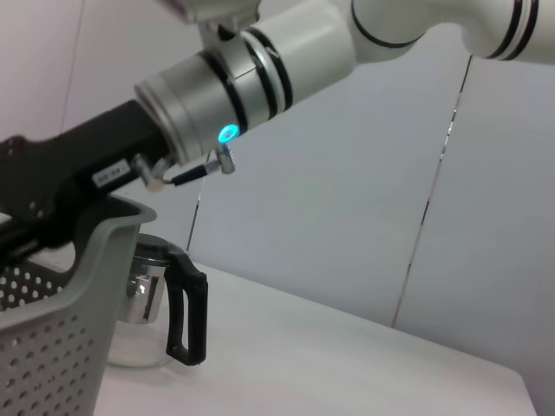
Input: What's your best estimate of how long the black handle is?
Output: About 10.8 centimetres.
